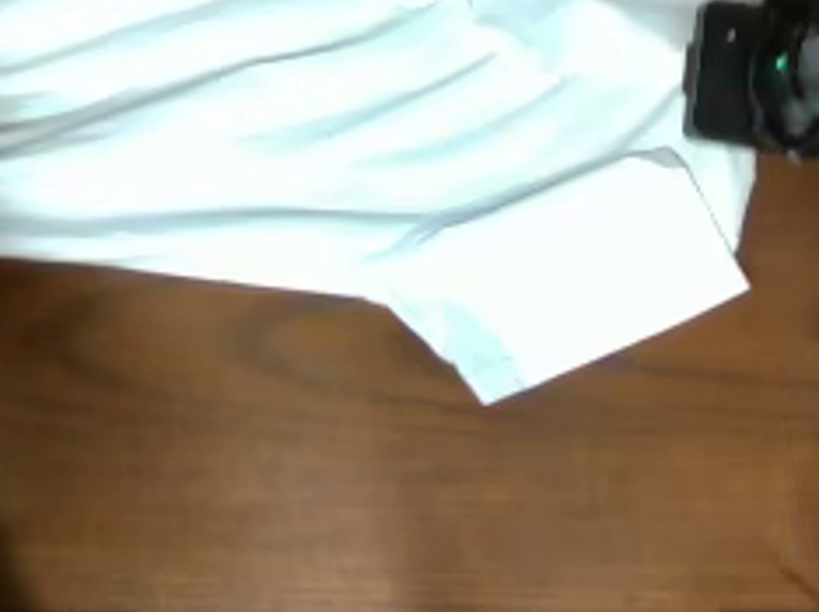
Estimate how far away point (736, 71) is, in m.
0.741
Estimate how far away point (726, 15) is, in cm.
74.3
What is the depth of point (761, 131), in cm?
74.0
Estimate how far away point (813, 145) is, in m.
0.743
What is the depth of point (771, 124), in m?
0.734
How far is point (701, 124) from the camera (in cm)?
73.6
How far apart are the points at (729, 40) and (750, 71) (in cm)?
1.8
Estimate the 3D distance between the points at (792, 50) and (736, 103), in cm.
5.2
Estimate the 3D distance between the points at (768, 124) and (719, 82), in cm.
2.9
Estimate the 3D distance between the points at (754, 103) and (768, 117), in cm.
1.0
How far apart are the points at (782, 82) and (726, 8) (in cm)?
5.5
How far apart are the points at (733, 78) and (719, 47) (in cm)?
1.6
